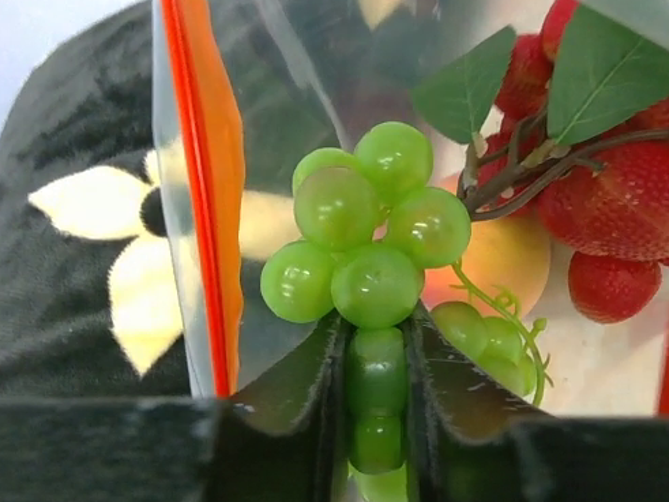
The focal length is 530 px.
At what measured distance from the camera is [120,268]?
0.899ft

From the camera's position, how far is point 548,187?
0.17 m

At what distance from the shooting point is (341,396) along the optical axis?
0.11 m

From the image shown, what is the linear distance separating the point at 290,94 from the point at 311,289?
18.8 centimetres

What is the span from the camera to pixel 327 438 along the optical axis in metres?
0.09

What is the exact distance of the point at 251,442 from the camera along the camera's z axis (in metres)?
0.04

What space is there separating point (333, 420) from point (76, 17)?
549 millimetres

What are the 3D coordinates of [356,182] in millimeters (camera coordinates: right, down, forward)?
(5, -16, 123)

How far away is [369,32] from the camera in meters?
0.29

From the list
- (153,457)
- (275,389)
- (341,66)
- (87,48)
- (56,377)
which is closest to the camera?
(153,457)

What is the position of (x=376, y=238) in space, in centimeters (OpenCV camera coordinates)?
(1.0, -0.3, 12.7)

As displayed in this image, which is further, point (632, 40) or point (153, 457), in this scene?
point (632, 40)

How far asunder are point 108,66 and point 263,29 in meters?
0.10

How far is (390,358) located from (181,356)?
0.607 feet

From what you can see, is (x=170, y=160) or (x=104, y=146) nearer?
(x=170, y=160)

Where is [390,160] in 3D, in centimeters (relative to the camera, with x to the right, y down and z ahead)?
(1.4, -2.2, 12.8)

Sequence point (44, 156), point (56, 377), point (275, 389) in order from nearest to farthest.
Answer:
1. point (275, 389)
2. point (56, 377)
3. point (44, 156)

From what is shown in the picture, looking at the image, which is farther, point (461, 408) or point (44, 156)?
point (44, 156)

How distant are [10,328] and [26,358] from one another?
0.86 inches

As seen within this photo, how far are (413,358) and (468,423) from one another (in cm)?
3.4

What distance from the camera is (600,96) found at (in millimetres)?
147

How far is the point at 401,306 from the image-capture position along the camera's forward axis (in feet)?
0.39

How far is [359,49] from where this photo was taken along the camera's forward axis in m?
0.29
